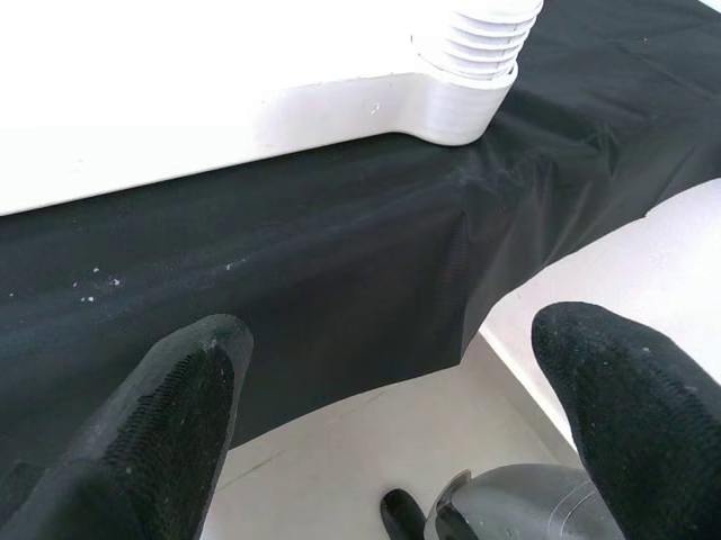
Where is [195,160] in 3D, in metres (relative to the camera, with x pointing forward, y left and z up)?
(0.202, 0.074, 0.048)

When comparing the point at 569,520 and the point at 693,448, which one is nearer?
the point at 693,448

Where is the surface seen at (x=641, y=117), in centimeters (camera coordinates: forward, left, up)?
(31.1, -18.8, 10.4)

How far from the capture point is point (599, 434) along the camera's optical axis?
79 millimetres

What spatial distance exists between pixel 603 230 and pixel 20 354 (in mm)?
347

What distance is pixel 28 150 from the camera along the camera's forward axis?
6.56 inches

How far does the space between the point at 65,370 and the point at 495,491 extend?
361 mm

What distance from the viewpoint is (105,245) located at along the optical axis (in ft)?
0.59

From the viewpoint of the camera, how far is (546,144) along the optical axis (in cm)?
27.4

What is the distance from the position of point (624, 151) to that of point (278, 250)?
238 mm

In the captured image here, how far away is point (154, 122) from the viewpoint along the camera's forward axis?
18.2 cm

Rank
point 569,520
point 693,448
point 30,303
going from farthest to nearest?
point 569,520 > point 30,303 > point 693,448

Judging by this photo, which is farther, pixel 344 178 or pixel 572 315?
pixel 344 178

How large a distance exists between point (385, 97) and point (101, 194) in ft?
0.44

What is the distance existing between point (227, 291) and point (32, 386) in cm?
7.6

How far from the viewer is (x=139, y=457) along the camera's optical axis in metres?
0.06

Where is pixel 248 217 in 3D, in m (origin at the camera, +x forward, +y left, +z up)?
(0.200, 0.051, 0.023)

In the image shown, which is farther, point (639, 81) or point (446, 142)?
point (639, 81)

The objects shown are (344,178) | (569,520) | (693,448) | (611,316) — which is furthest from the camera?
(569,520)

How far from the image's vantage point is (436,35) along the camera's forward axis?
218 mm

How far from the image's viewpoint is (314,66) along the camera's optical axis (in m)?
0.22

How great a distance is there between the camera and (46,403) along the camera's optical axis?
0.574 ft

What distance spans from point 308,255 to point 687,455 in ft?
0.53
